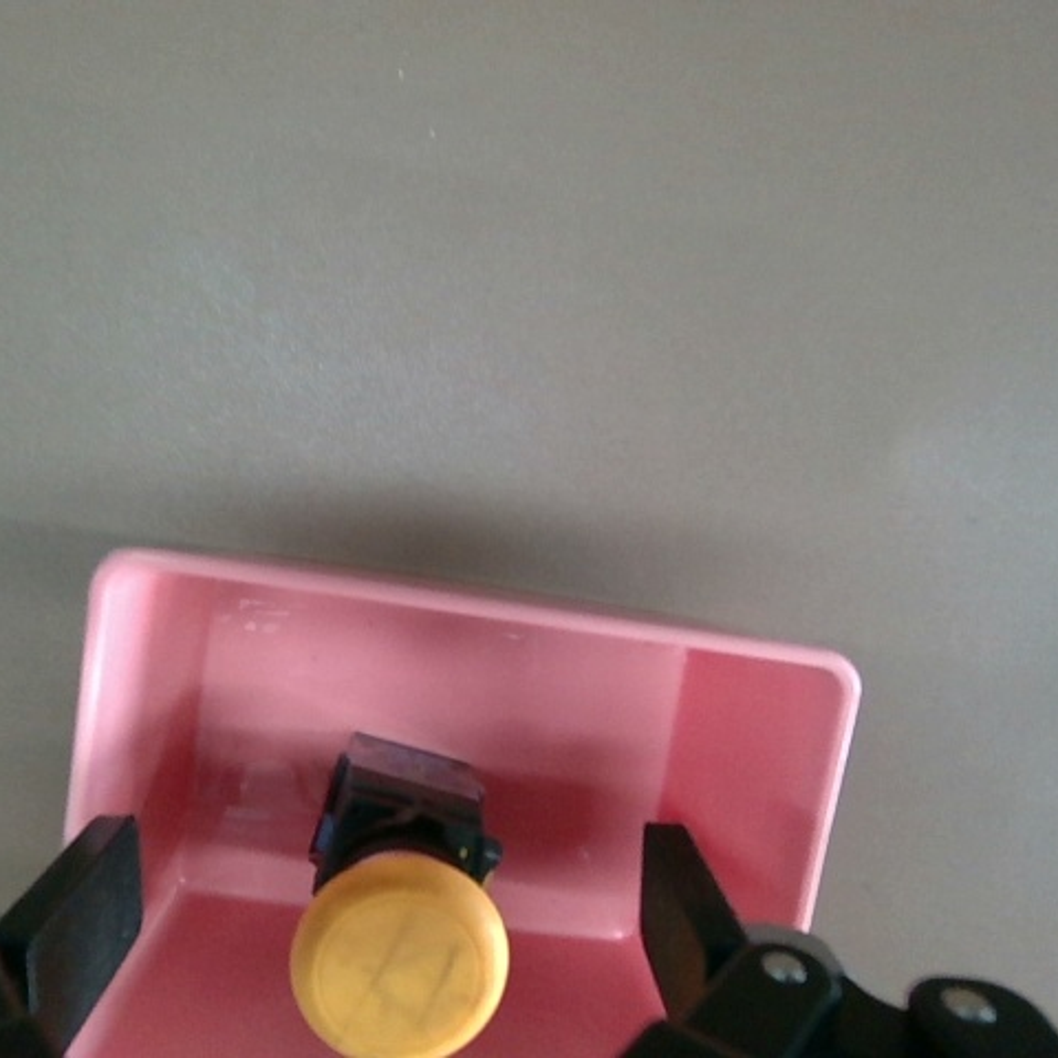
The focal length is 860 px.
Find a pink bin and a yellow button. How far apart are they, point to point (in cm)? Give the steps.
Pink bin: at (232, 671), depth ~ 22.3 cm
Yellow button: at (402, 942), depth ~ 14.9 cm
Gap in the image plane ~ 6.0 cm
Depth gap = 22.3 - 14.9 = 7.4 cm
Distance = sqrt(gap in the image plane**2 + depth gap**2) = sqrt(6.0**2 + 7.4**2) = 9.5 cm
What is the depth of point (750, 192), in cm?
22.3
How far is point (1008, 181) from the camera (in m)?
0.23
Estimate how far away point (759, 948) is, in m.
0.11
